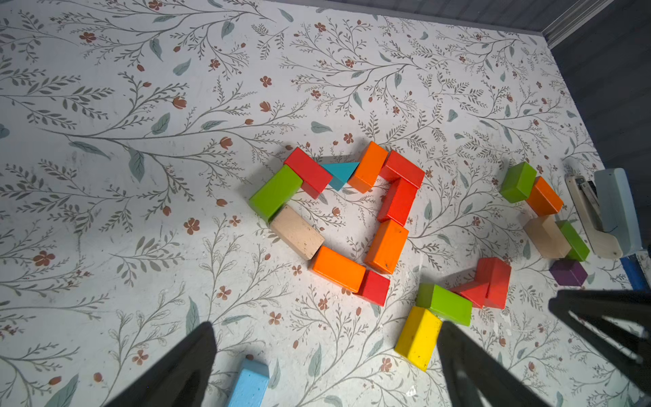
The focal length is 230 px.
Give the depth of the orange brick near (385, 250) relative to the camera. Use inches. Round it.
About 11 inches.

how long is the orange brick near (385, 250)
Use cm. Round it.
About 6 centimetres.

